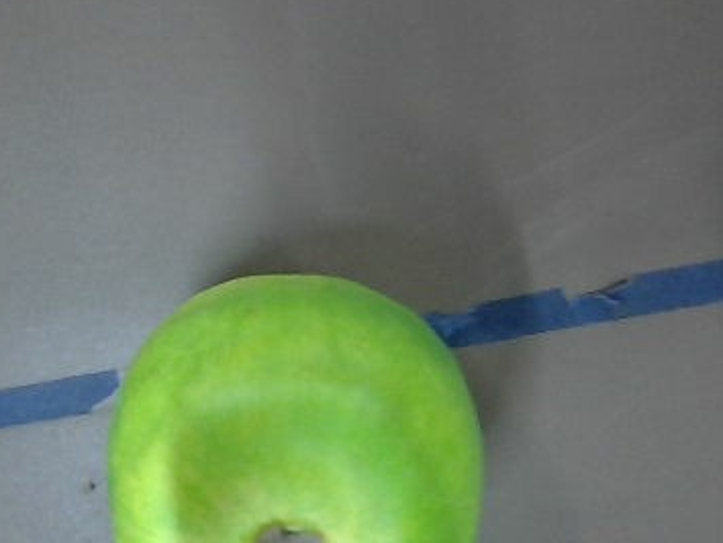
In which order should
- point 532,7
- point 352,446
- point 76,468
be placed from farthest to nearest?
point 76,468 > point 532,7 > point 352,446

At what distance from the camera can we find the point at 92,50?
0.217 metres

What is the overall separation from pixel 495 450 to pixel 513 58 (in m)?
0.092

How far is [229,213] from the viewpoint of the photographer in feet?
0.731

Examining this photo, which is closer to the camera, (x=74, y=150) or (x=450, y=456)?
(x=450, y=456)

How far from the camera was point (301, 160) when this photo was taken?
0.722ft

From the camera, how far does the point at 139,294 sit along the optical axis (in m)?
0.227

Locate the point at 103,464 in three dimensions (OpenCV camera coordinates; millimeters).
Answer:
(-65, 49, 235)

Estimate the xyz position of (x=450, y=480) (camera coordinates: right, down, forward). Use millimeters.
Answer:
(17, 39, 177)

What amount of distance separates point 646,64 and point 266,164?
0.087 meters

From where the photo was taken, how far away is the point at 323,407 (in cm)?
17.0

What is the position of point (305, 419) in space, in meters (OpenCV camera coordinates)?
(-0.010, 0.027, 0.169)

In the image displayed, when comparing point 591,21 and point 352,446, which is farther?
point 591,21

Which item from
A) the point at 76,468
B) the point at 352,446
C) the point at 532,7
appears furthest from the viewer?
the point at 76,468

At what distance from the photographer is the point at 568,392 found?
0.228 m

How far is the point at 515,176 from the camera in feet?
0.719

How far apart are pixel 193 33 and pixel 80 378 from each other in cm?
8.7

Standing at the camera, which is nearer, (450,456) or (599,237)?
(450,456)

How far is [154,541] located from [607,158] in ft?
0.421

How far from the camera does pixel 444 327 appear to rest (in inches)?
8.89

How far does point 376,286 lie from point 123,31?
82 millimetres

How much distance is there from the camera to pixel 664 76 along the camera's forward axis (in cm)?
21.4

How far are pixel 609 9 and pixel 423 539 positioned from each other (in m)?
0.121
